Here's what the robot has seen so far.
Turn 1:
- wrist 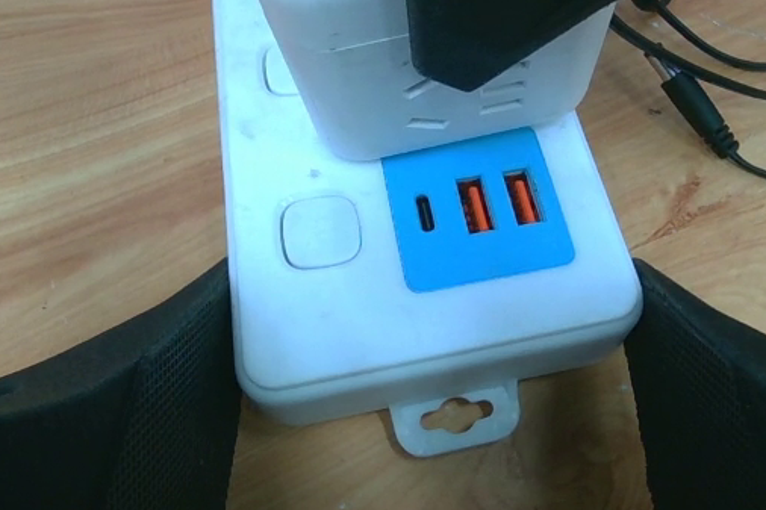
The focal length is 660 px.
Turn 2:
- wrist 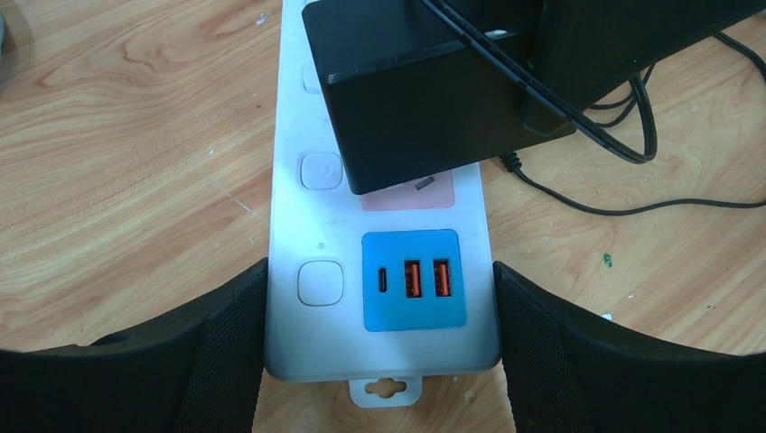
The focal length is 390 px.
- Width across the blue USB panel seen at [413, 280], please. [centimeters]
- 3.4 cm
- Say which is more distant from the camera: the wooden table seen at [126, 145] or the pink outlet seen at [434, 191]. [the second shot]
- the wooden table
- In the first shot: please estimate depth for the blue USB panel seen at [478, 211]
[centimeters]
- 12.8 cm
